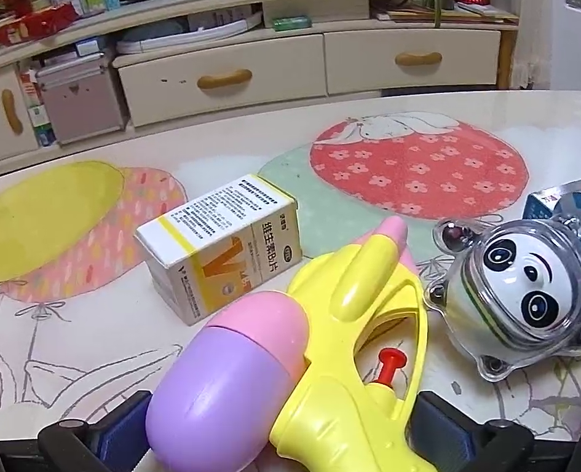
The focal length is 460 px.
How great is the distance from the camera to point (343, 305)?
0.14 m

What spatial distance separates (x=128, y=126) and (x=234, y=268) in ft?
3.53

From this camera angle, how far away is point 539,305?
12.9cm

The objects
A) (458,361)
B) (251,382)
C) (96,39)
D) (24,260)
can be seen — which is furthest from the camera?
(96,39)

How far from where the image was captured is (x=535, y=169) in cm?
24.6

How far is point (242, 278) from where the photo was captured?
0.20 m

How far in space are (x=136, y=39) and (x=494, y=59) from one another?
955mm

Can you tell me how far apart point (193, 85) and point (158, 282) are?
1.00 metres

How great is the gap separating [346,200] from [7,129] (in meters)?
1.22

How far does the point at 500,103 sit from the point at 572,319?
0.25 meters

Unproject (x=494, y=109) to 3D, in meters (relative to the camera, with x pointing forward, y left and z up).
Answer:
(0.312, -0.154, 0.099)

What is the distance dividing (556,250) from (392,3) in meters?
1.17

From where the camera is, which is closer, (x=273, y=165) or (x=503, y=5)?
(x=273, y=165)

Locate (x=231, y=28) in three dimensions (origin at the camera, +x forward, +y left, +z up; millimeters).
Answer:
(1047, 145, 521)

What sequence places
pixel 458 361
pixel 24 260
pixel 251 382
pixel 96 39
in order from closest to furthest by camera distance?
pixel 251 382 < pixel 458 361 < pixel 24 260 < pixel 96 39

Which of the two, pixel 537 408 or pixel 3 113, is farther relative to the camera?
pixel 3 113

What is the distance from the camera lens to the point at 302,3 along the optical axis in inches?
41.38

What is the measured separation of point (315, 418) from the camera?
114 millimetres

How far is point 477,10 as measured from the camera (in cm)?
108.4

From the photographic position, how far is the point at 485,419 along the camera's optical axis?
0.14m

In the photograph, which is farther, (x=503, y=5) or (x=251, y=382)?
(x=503, y=5)

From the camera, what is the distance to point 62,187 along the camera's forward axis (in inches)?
11.49

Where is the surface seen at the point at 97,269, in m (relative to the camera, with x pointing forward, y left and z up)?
(0.217, 0.099, -0.015)
